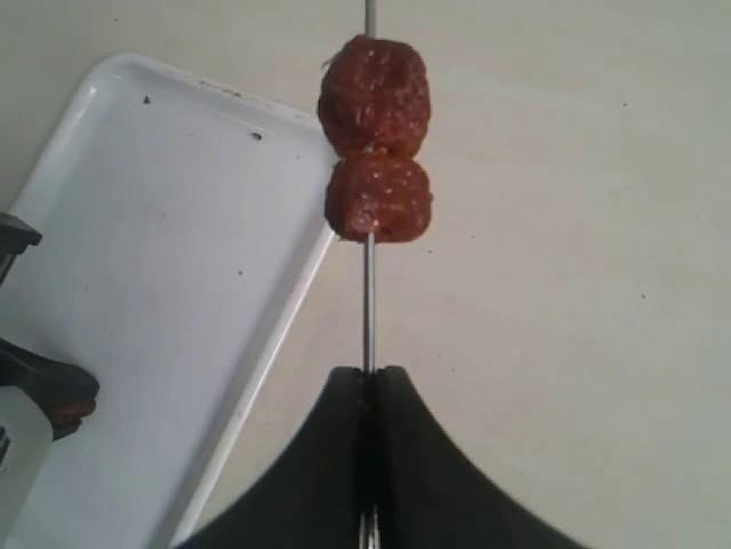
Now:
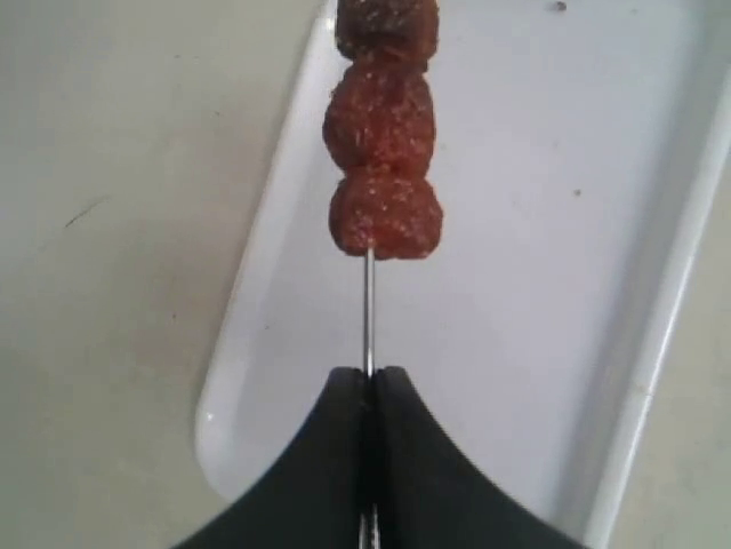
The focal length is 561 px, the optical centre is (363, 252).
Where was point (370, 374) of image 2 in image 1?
on the gripper
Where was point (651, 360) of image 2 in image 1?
[247, 397]
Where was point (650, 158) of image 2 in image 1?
[282, 264]
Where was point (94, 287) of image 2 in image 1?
out of view
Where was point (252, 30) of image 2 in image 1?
[34, 66]
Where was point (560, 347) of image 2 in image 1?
[203, 381]
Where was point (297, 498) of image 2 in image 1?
on the gripper
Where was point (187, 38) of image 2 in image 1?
out of view
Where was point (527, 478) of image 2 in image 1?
[162, 471]
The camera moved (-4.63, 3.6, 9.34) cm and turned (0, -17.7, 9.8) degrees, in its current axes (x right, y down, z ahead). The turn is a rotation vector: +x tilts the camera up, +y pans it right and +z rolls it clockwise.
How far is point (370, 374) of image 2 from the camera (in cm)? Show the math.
Same point in image 1: it moves with the camera, so can't triangulate
Estimated depth ≈ 11.2 cm
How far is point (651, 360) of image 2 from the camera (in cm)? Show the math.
Same point in image 1: (247, 397)
Lens distortion: small
Corrected for the turn = (247, 397) rotated by (0, 17.7, -9.8) degrees = (447, 398)
Parallax in x = 447 - 651 = -204 px
Pixels from centre = 447 - 363 = 84 px
Depth = (focal length × move right - pixels from centre × move ahead) / parallax = (561 × (-4.63) - 84 × 9.34) / (-204) = (-2597.43 - 784.56) / (-204) = -3381.99 / (-204) = 16.6 cm
